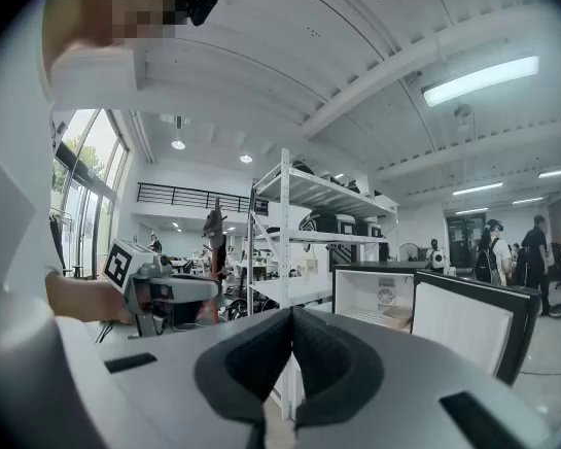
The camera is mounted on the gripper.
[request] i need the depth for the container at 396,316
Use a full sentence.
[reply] The container at 396,316 lies at roughly 47.6 centimetres from the camera.
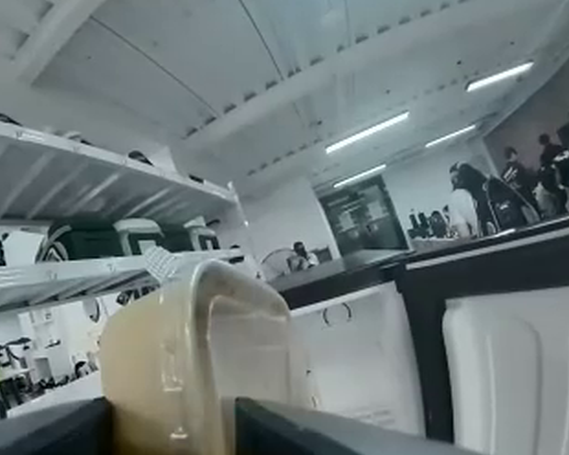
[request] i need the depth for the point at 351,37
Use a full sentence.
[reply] The point at 351,37 lies at roughly 246.0 centimetres from the camera.
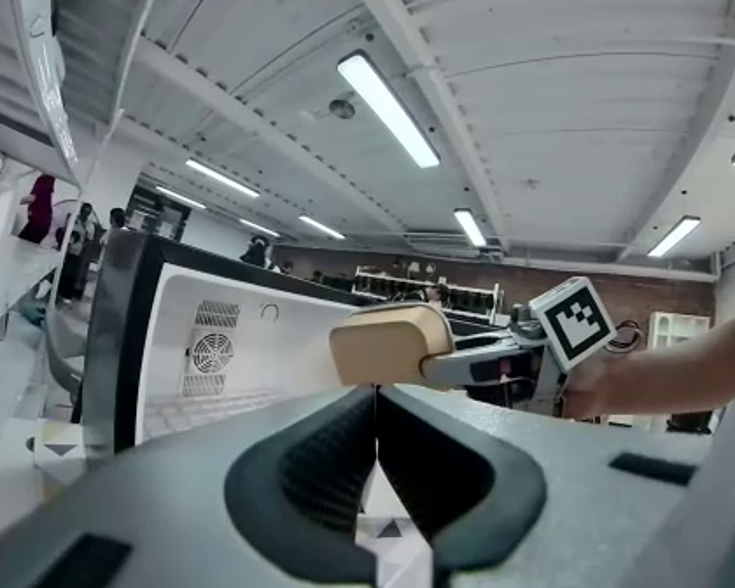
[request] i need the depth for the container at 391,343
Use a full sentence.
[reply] The container at 391,343 lies at roughly 30.1 centimetres from the camera.
